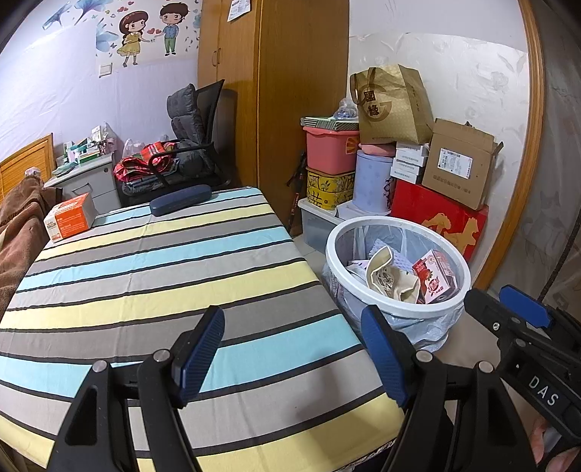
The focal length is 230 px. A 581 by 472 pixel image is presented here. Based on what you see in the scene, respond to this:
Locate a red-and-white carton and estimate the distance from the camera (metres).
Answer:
[436,276], 0.284 metres

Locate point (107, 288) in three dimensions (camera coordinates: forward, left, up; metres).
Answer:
(0.252, 0.261, -0.071)

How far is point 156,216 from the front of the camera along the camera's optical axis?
1.429 ft

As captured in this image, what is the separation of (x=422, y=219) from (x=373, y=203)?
0.755 ft

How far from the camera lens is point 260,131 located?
90.1 centimetres

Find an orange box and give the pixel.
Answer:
(70, 217)

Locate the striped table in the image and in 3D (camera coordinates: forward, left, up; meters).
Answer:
(151, 274), at (0.285, 0.196, -0.053)

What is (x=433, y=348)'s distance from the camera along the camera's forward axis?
25.0 centimetres

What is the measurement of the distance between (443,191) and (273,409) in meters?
0.826

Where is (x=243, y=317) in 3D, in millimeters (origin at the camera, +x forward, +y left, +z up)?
(237, 50, -87)

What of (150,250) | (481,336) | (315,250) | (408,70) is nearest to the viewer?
(150,250)

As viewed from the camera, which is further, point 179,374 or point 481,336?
point 481,336

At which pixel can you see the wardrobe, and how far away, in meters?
(280, 81), 0.829 meters

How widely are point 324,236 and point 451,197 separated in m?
0.620

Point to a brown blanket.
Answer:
[11,233]

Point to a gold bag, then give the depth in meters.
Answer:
(390,107), 0.686 meters

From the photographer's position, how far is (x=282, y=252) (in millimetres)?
339

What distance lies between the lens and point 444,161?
25.65 inches

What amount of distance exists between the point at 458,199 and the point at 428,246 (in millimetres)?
428

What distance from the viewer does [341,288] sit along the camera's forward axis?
29.0 cm

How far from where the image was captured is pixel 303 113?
975 millimetres

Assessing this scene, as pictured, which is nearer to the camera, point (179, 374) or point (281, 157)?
point (179, 374)

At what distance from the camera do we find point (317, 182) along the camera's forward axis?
106.0 centimetres
